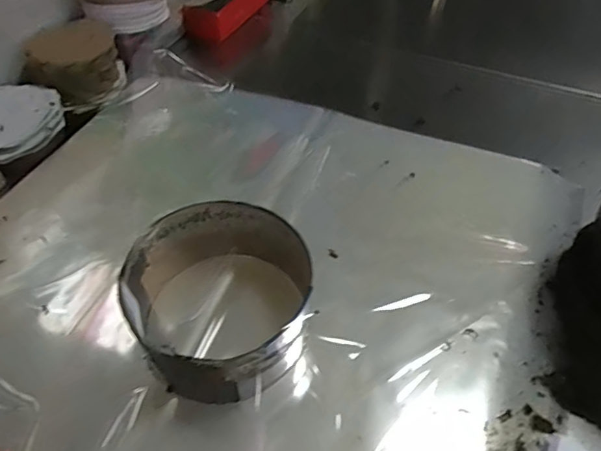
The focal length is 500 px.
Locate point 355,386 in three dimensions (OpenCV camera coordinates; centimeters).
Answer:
(5.7, 16.7, 52.4)

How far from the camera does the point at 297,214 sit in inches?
28.47

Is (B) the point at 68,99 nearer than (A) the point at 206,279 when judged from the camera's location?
No

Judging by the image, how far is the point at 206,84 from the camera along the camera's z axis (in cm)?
84.0

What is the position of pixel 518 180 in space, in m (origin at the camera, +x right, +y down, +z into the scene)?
(0.324, -0.067, 0.750)

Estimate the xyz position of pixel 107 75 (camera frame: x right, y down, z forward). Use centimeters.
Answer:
(-31.1, -24.3, 81.4)

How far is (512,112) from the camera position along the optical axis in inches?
61.27

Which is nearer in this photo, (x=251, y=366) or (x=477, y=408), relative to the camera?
(x=251, y=366)

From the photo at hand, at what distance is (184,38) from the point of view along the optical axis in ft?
3.112

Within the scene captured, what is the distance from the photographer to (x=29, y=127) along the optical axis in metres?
0.729

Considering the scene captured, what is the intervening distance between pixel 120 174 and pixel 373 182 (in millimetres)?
359

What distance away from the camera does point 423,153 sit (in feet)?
2.460

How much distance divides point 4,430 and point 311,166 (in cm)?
49.2

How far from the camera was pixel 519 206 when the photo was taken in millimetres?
754

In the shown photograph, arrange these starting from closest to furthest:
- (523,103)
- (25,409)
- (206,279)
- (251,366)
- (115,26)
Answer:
(251,366) < (25,409) < (206,279) < (115,26) < (523,103)

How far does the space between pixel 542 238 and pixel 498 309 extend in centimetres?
15.4

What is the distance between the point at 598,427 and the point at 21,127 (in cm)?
81.5

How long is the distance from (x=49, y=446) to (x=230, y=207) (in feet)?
0.997

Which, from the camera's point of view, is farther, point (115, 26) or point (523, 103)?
point (523, 103)

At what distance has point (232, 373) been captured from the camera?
46.2cm

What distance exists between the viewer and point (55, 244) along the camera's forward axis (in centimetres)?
64.4

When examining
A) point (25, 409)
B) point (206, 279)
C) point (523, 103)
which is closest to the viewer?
point (25, 409)

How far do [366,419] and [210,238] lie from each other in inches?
10.30
